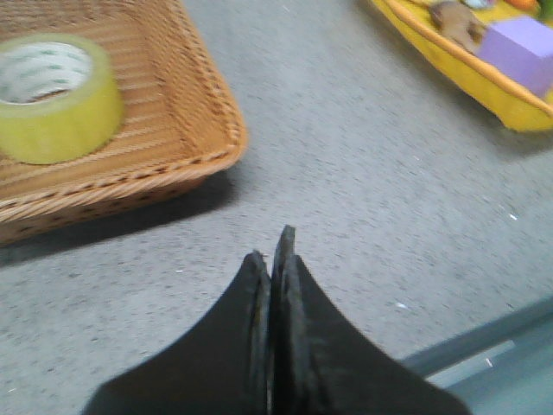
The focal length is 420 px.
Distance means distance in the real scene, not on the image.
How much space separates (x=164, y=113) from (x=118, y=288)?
17.4 cm

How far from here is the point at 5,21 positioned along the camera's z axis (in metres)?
0.460

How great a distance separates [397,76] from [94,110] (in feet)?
1.048

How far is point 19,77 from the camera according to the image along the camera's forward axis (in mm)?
367

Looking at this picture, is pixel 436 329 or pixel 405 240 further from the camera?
pixel 405 240

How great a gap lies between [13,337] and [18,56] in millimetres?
229

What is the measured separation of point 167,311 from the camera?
0.287 m

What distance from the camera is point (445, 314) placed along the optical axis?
29.8 cm

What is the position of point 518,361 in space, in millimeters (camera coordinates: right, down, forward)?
(158, 114, 280)

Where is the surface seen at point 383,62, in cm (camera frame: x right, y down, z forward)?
(12.3, -14.6, 49.3)

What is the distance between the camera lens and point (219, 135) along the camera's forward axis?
32.7cm

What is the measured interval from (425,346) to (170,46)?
0.340 meters

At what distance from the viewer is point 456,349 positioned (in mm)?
283

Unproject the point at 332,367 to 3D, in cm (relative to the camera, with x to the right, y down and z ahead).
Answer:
(0.8, 2.6, 6.2)

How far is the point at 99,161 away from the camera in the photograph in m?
0.356

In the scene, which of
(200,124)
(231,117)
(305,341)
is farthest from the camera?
(200,124)

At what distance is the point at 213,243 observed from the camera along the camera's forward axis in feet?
1.062

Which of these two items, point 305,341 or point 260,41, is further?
point 260,41

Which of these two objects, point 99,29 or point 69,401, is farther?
point 99,29

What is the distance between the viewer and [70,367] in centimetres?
26.1

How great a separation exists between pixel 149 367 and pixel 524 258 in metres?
0.343

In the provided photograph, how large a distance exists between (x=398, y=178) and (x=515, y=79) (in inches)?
5.98

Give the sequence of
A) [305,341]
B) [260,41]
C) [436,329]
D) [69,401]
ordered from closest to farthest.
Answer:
[305,341] < [69,401] < [436,329] < [260,41]
